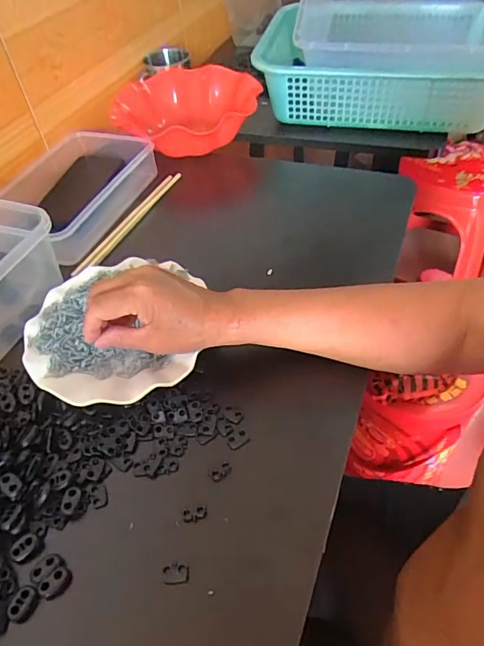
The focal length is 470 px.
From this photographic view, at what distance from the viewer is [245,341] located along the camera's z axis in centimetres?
41.0

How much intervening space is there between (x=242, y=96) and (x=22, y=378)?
0.580 metres

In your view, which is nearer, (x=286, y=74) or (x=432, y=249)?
(x=286, y=74)

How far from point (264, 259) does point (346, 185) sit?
165 mm

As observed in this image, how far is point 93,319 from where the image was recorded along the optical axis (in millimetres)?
388

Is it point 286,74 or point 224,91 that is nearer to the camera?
point 286,74

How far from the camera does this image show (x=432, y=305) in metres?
0.388

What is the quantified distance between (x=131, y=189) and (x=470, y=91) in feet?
1.607

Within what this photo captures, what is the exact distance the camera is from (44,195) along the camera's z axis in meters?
0.694

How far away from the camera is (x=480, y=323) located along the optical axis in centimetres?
36.8

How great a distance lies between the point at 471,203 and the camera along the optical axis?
1.164 meters

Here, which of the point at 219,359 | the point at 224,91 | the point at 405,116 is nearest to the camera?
the point at 219,359

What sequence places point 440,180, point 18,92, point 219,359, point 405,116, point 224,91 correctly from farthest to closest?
point 440,180, point 224,91, point 405,116, point 18,92, point 219,359

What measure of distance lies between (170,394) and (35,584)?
0.170 m

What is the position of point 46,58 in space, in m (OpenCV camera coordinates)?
(-0.276, -0.372, 0.659)

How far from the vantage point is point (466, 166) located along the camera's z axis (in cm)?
120.9

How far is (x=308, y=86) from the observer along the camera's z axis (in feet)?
2.238

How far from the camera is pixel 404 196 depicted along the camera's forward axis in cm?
63.3

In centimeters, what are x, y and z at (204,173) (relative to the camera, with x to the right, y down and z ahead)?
(-5.6, -22.5, 70.2)

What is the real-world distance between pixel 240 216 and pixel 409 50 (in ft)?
1.005

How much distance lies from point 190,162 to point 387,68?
0.999 feet

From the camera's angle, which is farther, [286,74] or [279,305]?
[286,74]

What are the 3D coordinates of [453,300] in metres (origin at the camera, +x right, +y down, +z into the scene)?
(0.173, -0.018, 0.384)
